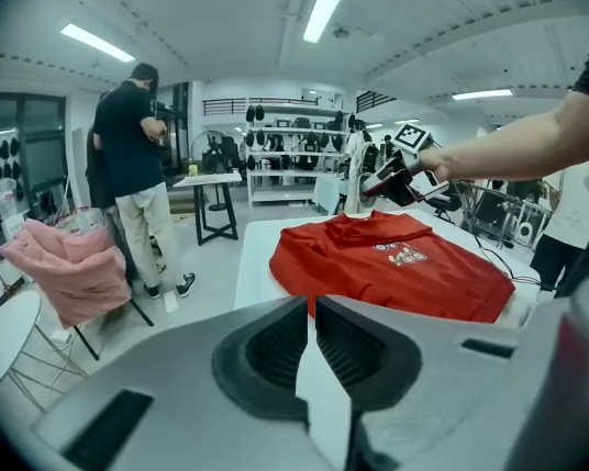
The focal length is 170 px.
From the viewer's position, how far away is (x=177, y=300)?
116.9 cm

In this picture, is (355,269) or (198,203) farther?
(198,203)

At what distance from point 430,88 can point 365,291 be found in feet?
16.032

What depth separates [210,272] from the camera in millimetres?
1489

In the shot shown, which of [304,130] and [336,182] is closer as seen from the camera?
[336,182]

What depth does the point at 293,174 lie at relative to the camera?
281.9cm

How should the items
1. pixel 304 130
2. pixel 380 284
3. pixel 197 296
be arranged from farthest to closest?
pixel 304 130, pixel 197 296, pixel 380 284

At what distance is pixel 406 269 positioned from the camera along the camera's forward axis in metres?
0.313

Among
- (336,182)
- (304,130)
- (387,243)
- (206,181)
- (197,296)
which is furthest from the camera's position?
(304,130)

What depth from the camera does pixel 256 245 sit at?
1.447 feet

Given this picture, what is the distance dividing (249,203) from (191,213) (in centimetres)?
108.7

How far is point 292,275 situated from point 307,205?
2930 mm

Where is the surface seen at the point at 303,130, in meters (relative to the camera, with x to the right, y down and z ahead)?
(0.136, -1.840, 2.546)

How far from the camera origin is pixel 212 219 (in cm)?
262.0

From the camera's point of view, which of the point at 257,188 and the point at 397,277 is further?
the point at 257,188

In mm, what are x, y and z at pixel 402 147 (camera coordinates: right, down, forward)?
(216, -173, 262)

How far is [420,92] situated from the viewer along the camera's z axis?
2.494m

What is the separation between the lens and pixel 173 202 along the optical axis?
3.073 m

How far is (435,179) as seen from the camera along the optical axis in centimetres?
25.0

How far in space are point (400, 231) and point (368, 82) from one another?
156.36 inches

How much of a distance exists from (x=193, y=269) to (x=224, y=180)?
3.088 feet

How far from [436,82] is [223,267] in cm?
500.0

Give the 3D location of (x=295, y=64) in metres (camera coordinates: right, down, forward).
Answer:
(-0.076, -3.278, 2.222)
